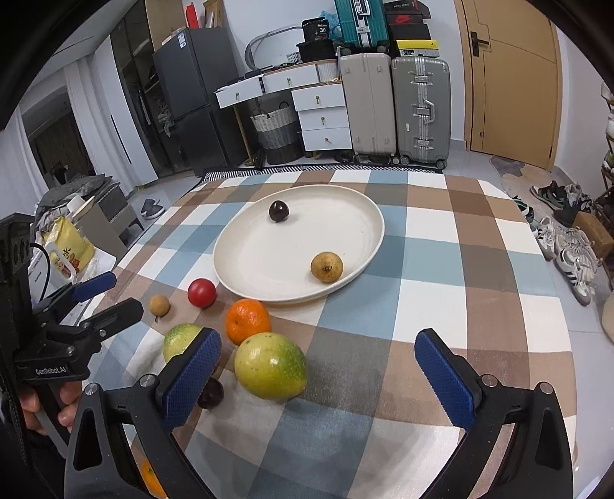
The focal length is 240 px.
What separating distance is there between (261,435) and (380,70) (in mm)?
1549

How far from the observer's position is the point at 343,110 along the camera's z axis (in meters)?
1.25

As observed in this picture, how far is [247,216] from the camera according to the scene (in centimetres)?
30.9

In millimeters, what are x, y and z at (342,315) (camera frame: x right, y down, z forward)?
(21, 43, 202)

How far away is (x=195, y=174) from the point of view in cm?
199.7

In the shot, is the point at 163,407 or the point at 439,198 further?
the point at 439,198

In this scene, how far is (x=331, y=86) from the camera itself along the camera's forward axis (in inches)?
44.73

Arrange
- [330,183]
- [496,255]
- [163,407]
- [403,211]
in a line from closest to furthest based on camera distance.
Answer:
[163,407]
[496,255]
[403,211]
[330,183]

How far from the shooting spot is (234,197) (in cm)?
41.1

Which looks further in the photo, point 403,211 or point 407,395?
point 403,211

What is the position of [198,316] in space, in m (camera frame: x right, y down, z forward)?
(-0.130, 0.055, 0.228)

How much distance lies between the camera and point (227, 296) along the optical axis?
24.2 centimetres

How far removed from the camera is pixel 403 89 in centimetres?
100.6

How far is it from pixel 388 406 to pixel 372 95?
1.50 m

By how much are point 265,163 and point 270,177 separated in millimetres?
1551

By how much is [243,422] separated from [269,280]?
0.470 ft

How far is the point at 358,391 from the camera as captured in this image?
6.01 inches
